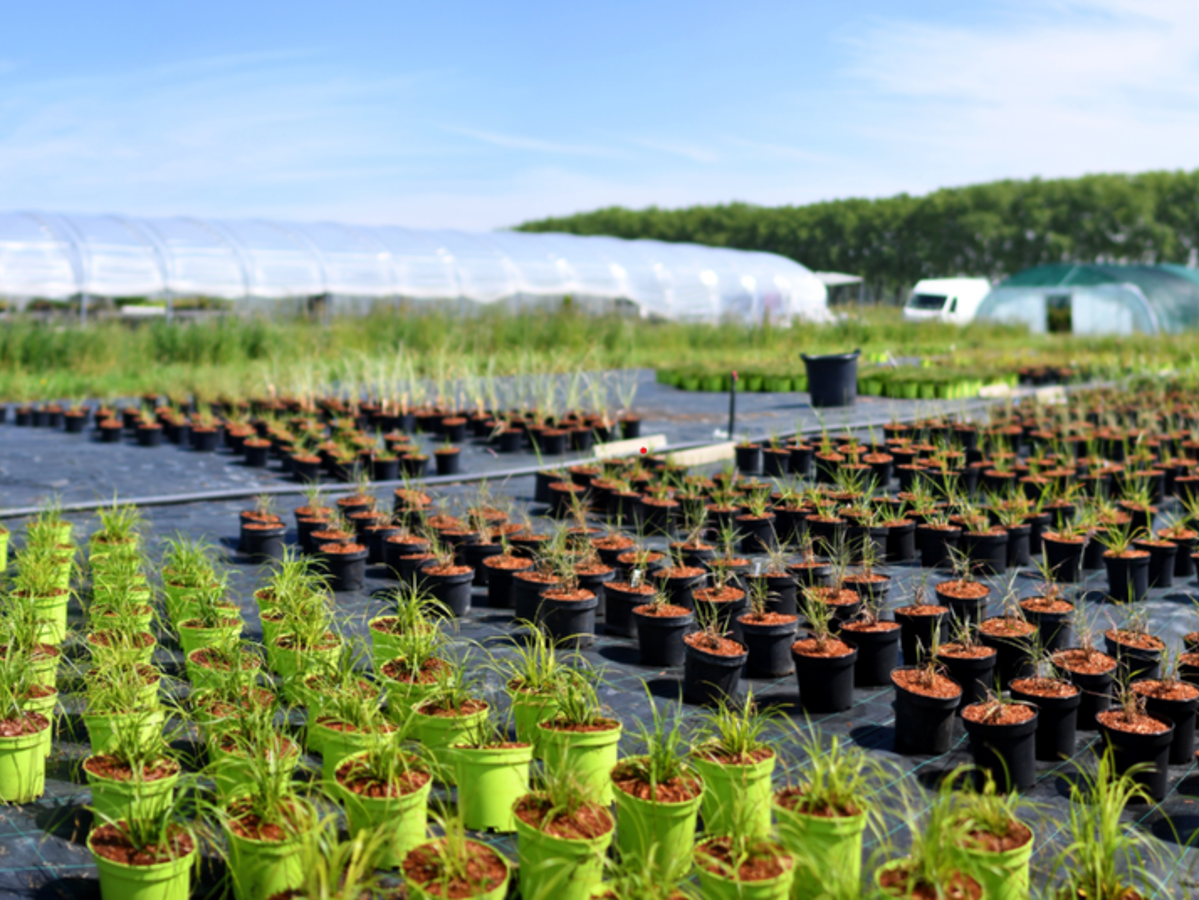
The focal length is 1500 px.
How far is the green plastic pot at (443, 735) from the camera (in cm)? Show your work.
Opposite edges: (451, 710), (451, 782)
Real size: about 17.9 cm
Apparent size = 782 - 710 = 72 px
Depth = focal length * real size / apparent size = 1500 * 17.9 / 72 = 372.9 cm
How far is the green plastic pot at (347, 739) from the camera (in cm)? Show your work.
Opposite edges: (306, 743), (396, 743)
Real size: about 21.7 cm
Apparent size = 396 - 306 = 90 px
Depth = focal length * real size / apparent size = 1500 * 21.7 / 90 = 361.7 cm
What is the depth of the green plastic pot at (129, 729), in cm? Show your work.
Opposite edges: (85, 725), (167, 718)
Real size: about 19.7 cm
Apparent size = sqrt((167 - 85)^2 + (725 - 718)^2) = 82 px
Depth = focal length * real size / apparent size = 1500 * 19.7 / 82 = 360.4 cm
